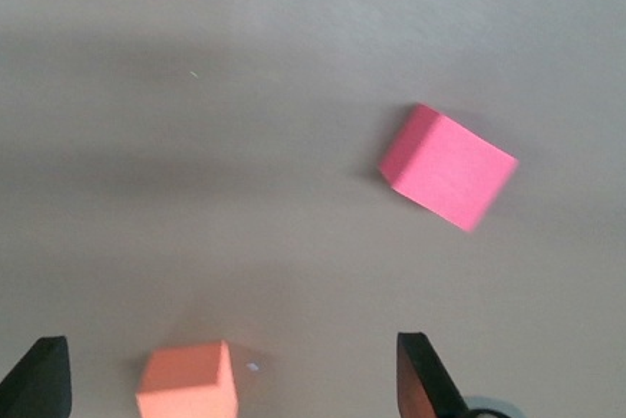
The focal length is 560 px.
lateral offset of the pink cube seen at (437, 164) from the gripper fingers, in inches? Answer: right 4.9
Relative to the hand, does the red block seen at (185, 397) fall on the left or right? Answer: left
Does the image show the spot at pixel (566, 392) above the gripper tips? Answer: no
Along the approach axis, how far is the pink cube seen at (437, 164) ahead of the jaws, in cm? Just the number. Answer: 21.1
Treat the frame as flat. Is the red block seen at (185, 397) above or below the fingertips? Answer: below
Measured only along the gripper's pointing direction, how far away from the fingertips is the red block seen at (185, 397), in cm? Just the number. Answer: 22.6
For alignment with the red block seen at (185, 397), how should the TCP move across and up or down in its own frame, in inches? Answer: left 1.9 / down 6.1
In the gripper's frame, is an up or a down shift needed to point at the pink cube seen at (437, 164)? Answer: up
